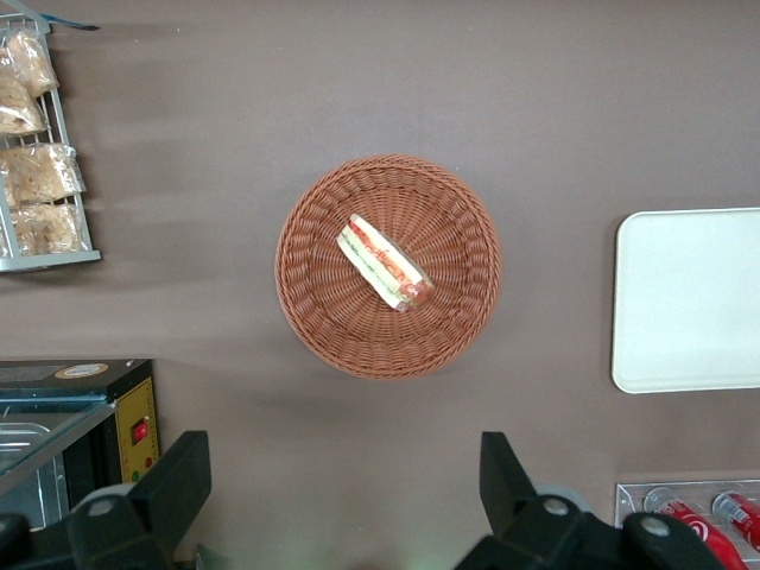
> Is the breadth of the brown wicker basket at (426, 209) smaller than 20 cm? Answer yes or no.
No.
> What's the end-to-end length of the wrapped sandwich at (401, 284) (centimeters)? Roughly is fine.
13 cm.
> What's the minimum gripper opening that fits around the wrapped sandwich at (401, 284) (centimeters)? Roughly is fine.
5 cm.
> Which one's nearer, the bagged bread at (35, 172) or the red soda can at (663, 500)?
The bagged bread.
